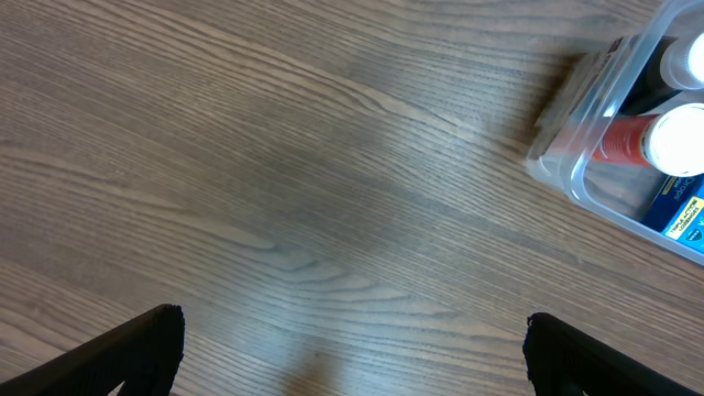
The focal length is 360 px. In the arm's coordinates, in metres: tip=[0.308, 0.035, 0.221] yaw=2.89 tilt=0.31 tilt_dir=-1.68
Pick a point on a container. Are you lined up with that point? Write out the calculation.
Container: pixel (612, 187)
Where the gripper would land: (364, 198)
Error right in the image ≈ 0.216 m
Error up in the image ≈ 0.013 m
Image right, in the arm's axes = (cos(yaw), sin(yaw)) = (cos(2.89), sin(2.89)) = (-0.969, 0.249)
Image up, in the arm's axes = (-sin(yaw), cos(yaw)) = (-0.249, -0.969)
Move = error right × image right + error up × image up = 0.216 × (-0.969, 0.249) + 0.013 × (-0.249, -0.969) = (-0.213, 0.041) m
Target = tip + move = (0.308, 0.035) + (-0.213, 0.041) = (0.095, 0.076) m
Distance to move = √((-0.213)² + 0.041²) = 0.217 m
Lined up (within 0.02 m)? 0.217 ≥ 0.02, so no
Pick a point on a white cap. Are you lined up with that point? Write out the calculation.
White cap: pixel (683, 56)
Where the gripper would land: (364, 198)
Error right in the image ≈ 0.172 m
Error up in the image ≈ 0.096 m
Image right, in the arm's axes = (cos(yaw), sin(yaw)) = (cos(2.89), sin(2.89)) = (-0.969, 0.249)
Image up, in the arm's axes = (-sin(yaw), cos(yaw)) = (-0.249, -0.969)
Move = error right × image right + error up × image up = 0.172 × (-0.969, 0.249) + 0.096 × (-0.249, -0.969) = (-0.191, -0.050) m
Target = tip + move = (0.308, 0.035) + (-0.191, -0.050) = (0.117, -0.015) m
Distance to move = √((-0.191)² + (-0.050)²) = 0.197 m
Lined up (within 0.02 m)? 0.197 ≥ 0.02, so no
